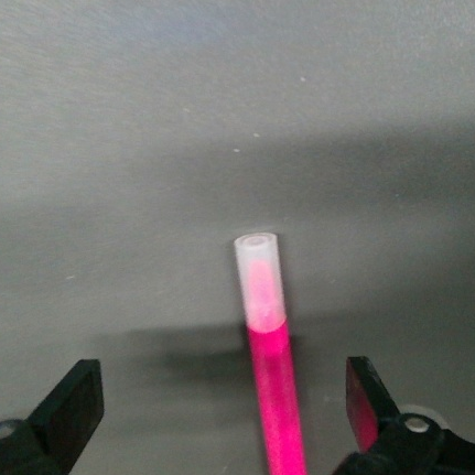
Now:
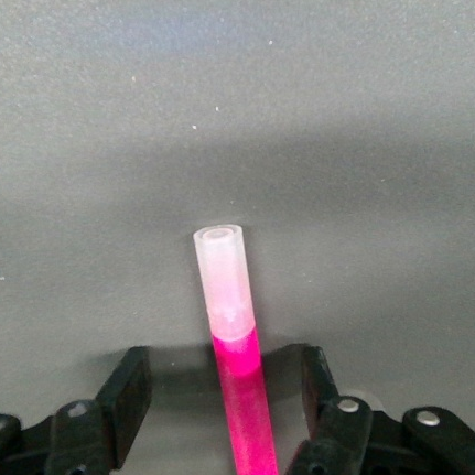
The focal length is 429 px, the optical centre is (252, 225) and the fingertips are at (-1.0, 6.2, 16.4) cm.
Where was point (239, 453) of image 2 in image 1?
[269, 431]
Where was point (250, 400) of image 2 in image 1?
[281, 384]
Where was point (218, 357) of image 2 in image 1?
[253, 346]
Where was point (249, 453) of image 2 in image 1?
[278, 428]
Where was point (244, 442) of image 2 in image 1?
[274, 420]
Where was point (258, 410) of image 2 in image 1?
[287, 391]
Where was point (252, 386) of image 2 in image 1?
[283, 370]
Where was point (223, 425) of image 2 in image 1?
[256, 403]
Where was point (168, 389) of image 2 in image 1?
[206, 364]
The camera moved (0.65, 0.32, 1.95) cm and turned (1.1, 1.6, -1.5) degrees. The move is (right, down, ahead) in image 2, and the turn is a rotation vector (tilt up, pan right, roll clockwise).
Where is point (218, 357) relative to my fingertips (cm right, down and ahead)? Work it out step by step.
In image 1: (253, 346)
Lens distortion: small
With the camera's turn undone = (253, 346) rotated by (-1.1, -1.6, 1.5) degrees = (238, 355)
Disparity in x = 238 - 218 = 20 px
Pixels from centre = 238 - 252 = -14 px
Depth = (focal length * move right - pixels from centre * move ahead) / disparity = (429 * 0.65 - (-14) * 1.95) / 20 = (278.85 - (-27.3)) / 20 = 306.15 / 20 = 15.3 cm
Right of the camera = (x - centre x) * depth / focal length = (218 - 252) * 15.3 / 429 = -1.2 cm
Down from the camera = (y - centre y) * depth / focal length = (357 - 225) * 15.3 / 429 = 4.7 cm
From the fingertips = (right, down, depth) - fingertips = (-1.2, 4.7, 15.3) - (-1.0, 6.2, 16.4) = (-0.2, -1.5, -1.1) cm
If I closed now, would that point be between the fingertips? maybe
